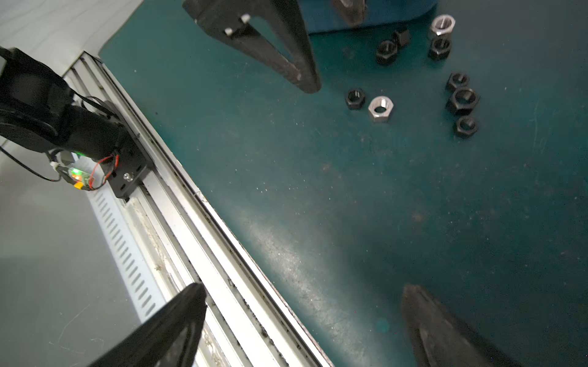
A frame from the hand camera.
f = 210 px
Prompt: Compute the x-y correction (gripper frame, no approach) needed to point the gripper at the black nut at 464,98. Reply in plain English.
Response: 17.2 centimeters right and 6.2 centimeters up should do it.

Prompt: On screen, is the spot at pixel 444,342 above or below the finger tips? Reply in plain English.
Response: The spot at pixel 444,342 appears below the finger tips in the picture.

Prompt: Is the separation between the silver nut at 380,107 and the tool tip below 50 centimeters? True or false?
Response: true

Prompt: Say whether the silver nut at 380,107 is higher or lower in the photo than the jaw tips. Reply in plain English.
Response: The silver nut at 380,107 is higher in the photo.

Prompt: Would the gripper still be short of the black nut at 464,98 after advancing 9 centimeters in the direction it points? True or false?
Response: true

